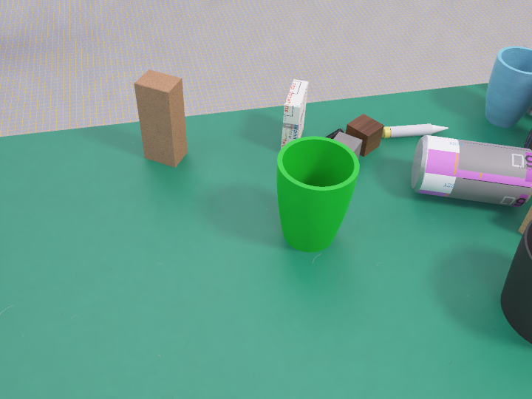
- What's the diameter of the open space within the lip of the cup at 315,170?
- Approximately 2.7 in.
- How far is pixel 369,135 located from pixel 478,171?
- Approximately 5.3 in.
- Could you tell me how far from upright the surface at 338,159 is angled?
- Approximately 3 deg.
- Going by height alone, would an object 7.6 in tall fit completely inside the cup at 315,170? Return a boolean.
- False
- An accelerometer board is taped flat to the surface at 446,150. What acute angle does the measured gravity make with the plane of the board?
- Approximately 74 deg.
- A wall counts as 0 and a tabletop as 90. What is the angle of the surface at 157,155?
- Approximately 0 deg.
